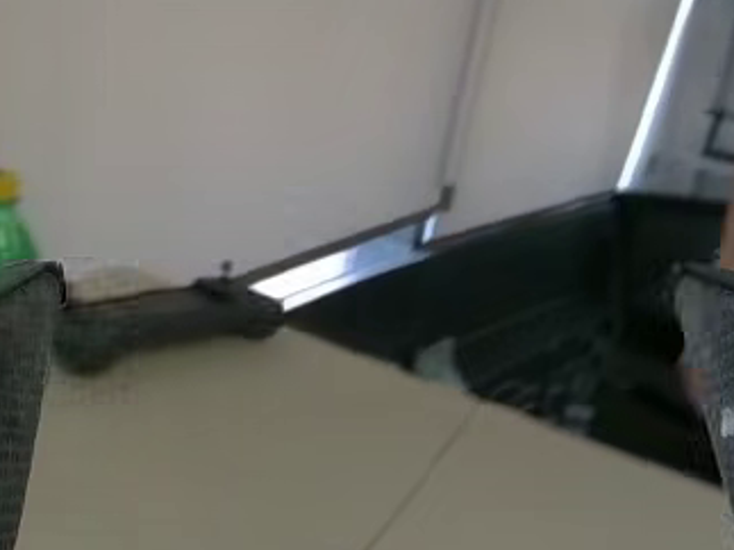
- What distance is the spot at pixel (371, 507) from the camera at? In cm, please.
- I'd say 59.9cm.
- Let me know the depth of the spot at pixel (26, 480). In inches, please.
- It's 3.6in away.
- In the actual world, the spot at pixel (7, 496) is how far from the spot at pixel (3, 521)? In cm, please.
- Close to 0.2cm.
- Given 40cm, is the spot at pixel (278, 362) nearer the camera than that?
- No
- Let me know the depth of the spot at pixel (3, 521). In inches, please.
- That's 3.3in.
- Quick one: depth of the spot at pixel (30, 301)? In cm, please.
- Approximately 9.0cm.
